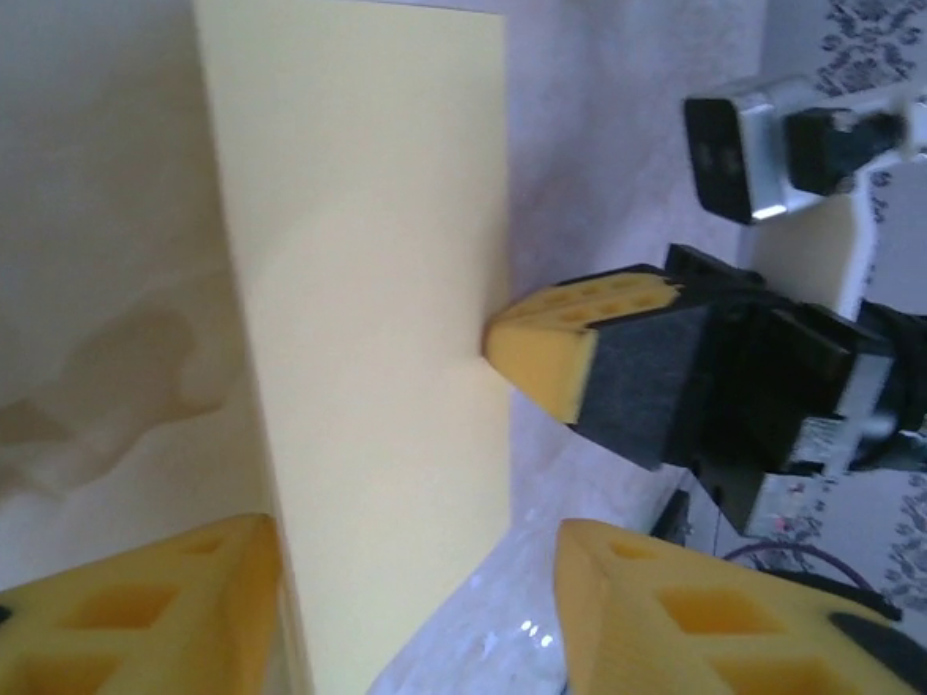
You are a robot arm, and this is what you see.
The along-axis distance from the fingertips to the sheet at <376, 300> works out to 8 cm.
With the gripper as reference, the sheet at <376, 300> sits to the left.
